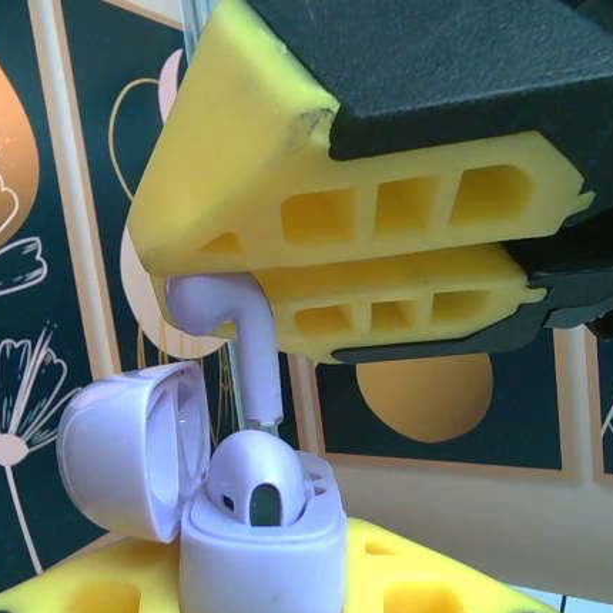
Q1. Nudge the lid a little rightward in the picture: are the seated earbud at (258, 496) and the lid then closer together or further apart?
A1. closer together

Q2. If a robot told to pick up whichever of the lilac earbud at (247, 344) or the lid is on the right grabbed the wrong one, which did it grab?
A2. the lid

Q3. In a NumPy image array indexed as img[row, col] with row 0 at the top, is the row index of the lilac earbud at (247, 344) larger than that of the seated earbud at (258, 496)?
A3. no

